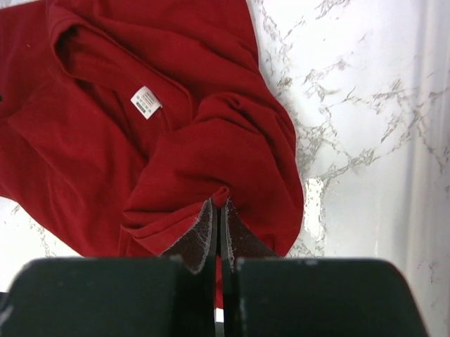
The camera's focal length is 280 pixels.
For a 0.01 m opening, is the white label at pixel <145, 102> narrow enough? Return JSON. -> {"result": false}
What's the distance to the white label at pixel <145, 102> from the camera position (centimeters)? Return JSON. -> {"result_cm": 25.6}
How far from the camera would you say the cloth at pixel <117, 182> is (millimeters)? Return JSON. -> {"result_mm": 259}
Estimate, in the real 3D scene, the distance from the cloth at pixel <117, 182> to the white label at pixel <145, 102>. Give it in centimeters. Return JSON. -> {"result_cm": 8.0}
